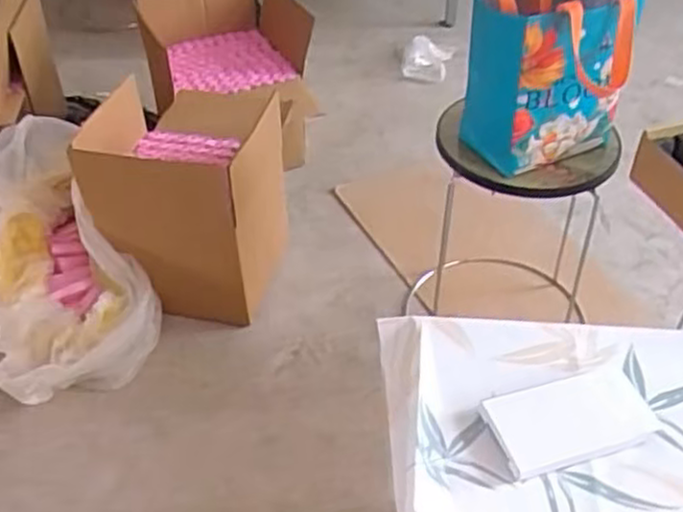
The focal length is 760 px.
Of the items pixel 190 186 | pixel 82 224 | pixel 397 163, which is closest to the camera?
pixel 190 186

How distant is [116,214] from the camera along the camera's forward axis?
1.379 metres

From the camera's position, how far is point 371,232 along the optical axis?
1.643m

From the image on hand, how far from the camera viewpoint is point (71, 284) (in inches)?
56.53

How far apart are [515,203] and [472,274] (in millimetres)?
192

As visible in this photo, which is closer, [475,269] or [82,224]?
[82,224]

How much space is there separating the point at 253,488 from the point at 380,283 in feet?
1.644

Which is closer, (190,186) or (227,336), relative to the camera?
(190,186)

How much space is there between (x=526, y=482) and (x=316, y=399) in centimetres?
69.8

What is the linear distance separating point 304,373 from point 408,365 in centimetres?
60.0

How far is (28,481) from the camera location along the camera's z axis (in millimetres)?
1234

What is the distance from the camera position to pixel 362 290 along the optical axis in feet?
5.106

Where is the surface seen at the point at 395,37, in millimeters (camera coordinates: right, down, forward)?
(170, -683, 2388)

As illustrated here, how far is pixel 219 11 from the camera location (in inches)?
72.30

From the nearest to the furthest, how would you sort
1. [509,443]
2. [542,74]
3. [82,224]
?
[509,443], [542,74], [82,224]

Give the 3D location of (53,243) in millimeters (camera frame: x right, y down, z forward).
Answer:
(-568, -26, 1508)

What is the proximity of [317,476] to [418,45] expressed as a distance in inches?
53.63

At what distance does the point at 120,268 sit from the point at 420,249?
0.610 m

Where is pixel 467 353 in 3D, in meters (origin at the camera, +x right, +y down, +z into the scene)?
(0.140, 0.108, 0.845)

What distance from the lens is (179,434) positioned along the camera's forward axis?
131.6 centimetres

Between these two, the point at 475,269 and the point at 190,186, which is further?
the point at 475,269

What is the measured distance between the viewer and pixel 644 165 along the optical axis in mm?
1090

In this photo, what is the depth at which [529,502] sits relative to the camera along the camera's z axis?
70.9cm
